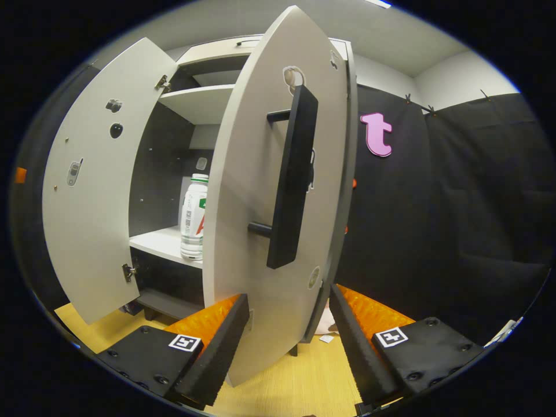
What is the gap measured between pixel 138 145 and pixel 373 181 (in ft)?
3.17

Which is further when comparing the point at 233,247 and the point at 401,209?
the point at 401,209

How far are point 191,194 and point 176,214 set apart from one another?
1.056 feet

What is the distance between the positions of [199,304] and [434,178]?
4.206 feet

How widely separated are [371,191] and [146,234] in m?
0.94

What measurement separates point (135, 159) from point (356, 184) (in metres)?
0.89

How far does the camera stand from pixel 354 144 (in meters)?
0.33

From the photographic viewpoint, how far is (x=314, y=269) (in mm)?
301

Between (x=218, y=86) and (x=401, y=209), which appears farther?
(x=401, y=209)

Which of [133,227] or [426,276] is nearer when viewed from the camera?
[133,227]

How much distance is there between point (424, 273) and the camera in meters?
0.73

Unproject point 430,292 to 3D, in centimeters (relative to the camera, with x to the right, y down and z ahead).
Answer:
(83.1, 51.9, 65.1)

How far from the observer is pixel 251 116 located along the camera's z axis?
0.13 m

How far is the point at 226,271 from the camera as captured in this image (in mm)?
132

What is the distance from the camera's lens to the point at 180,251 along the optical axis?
0.36 meters

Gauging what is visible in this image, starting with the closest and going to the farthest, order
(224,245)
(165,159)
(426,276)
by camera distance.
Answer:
(224,245) < (165,159) < (426,276)

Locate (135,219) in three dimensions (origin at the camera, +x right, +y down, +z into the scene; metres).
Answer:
(-0.385, 0.030, 0.392)

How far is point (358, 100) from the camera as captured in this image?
821mm

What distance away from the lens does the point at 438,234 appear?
71.0 centimetres

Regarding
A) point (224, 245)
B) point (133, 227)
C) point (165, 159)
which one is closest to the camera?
point (224, 245)

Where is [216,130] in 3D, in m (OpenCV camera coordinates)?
(-0.236, -0.339, 0.620)

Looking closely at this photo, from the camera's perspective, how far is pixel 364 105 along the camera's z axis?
2.692 feet

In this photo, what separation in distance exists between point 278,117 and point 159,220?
1.762ft
